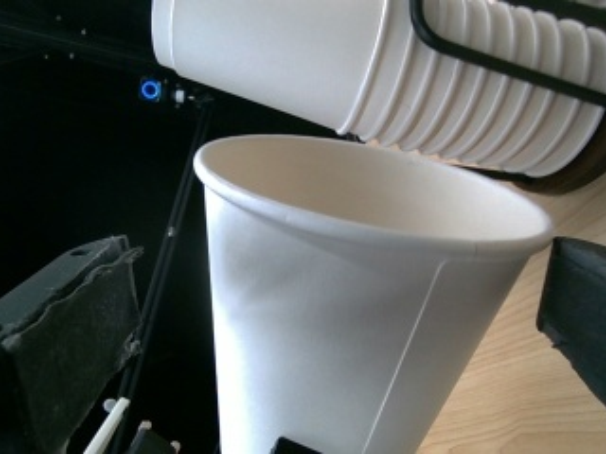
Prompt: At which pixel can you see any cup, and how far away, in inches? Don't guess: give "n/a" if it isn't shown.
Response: (x=347, y=313), 3 inches

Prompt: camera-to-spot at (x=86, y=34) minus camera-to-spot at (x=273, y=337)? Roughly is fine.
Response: In this image, the spot at (x=86, y=34) is behind the spot at (x=273, y=337) by roughly 54 inches.

